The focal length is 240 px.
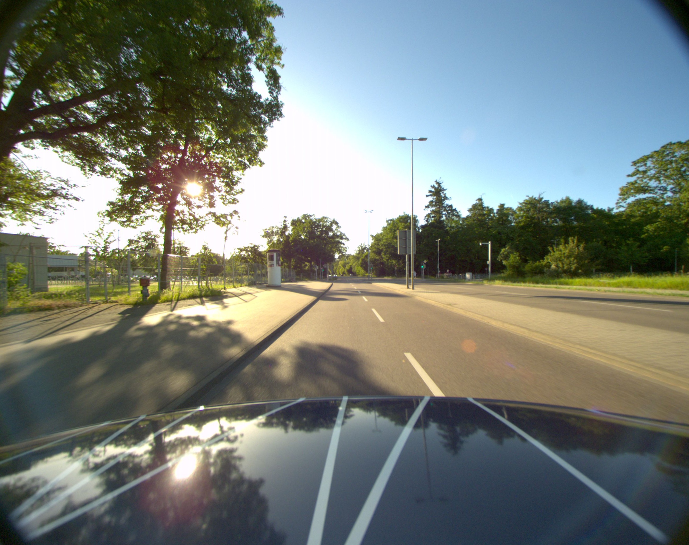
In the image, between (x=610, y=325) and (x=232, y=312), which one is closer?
(x=610, y=325)

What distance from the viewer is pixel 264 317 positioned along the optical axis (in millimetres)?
8971

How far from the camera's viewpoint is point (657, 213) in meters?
50.1

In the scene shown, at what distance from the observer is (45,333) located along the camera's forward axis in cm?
618

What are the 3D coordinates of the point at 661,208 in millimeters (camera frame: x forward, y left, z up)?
(48197, -62833, 13277)

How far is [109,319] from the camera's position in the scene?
26.4 feet

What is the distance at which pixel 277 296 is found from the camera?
1702cm

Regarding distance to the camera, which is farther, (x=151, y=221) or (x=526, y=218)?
(x=526, y=218)

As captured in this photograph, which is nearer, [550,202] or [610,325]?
[610,325]

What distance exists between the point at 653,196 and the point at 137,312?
252 feet

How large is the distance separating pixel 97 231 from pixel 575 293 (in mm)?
36752

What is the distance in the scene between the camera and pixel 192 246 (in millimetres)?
76155

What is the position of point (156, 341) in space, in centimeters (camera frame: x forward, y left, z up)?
(574, 450, -156)

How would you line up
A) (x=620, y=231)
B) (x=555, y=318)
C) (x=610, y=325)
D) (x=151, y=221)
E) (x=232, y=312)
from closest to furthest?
(x=610, y=325)
(x=555, y=318)
(x=232, y=312)
(x=151, y=221)
(x=620, y=231)

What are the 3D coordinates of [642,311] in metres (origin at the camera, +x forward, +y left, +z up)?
(9.17, -11.25, -1.38)

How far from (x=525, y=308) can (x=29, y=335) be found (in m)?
16.5

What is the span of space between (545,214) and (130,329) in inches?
3391

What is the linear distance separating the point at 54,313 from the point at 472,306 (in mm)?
16244

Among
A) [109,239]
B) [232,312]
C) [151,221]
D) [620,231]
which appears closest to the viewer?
[232,312]

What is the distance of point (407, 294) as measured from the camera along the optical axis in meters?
17.8

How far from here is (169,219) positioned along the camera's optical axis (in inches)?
698

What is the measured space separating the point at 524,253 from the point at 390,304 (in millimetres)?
70108

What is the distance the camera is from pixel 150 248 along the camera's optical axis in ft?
236
